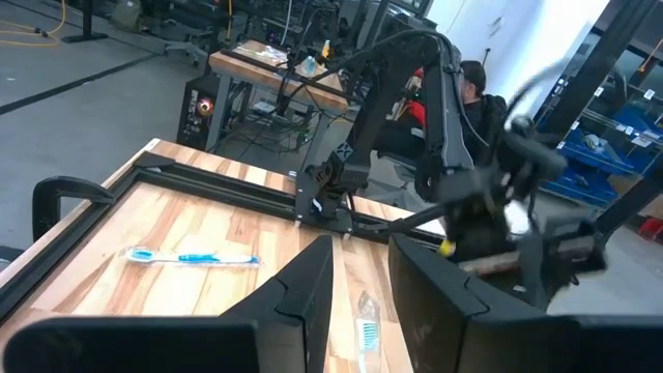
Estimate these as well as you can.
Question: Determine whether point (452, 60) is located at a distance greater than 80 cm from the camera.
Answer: no

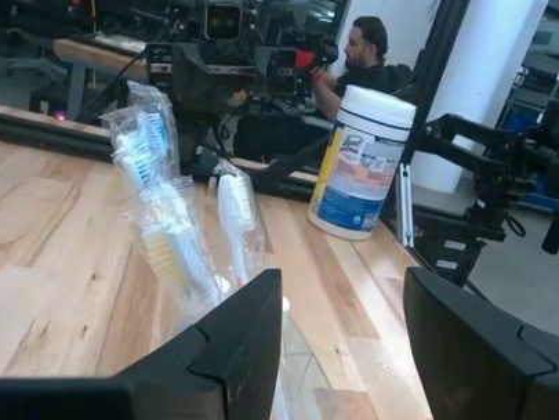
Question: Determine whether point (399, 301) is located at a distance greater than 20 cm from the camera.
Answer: yes

